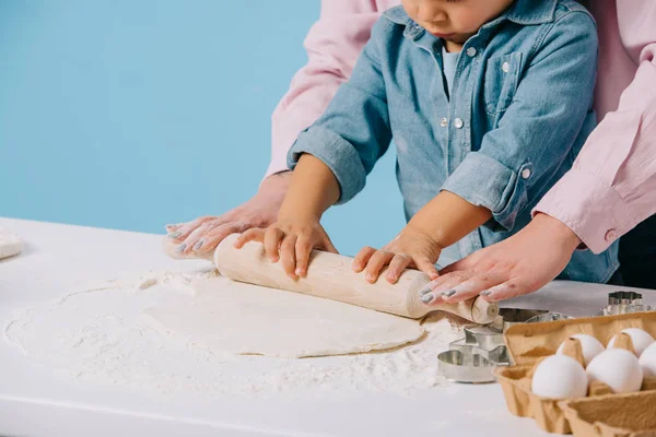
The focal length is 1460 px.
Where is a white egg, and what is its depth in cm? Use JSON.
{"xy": [616, 370], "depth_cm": 126.6}
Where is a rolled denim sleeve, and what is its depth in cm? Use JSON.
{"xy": [534, 125], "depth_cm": 171.2}
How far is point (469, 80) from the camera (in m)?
1.807
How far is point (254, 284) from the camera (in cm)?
173.4
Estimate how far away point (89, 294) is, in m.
1.691
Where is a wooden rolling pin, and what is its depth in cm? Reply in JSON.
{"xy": [339, 283], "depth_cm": 164.8}
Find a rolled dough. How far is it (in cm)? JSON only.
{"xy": [280, 322], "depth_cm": 157.7}
